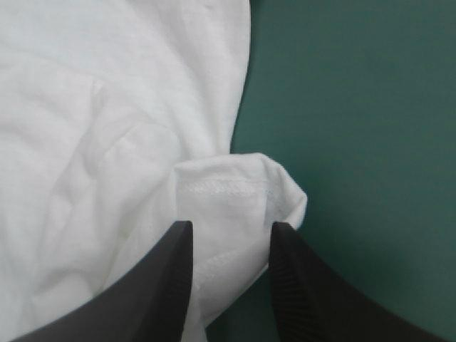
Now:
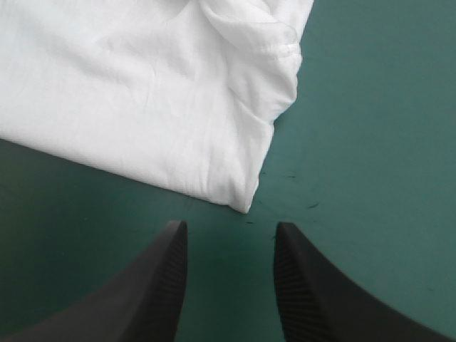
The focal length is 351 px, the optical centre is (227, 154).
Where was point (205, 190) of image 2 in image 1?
out of view
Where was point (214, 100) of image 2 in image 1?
out of view
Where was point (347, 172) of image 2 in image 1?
out of view
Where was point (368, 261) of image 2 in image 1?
out of view
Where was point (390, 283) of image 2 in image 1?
out of view
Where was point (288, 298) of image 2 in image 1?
on the gripper
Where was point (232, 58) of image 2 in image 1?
out of view
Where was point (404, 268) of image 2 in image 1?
out of view
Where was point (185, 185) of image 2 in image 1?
out of view
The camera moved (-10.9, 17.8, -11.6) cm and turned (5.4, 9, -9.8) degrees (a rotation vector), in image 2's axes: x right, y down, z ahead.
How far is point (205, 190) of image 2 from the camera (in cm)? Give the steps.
Match in image 1: out of view, so can't triangulate
Depth ≈ 22.6 cm
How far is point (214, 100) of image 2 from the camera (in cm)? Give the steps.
Match in image 1: out of view, so can't triangulate
Depth ≈ 23.9 cm
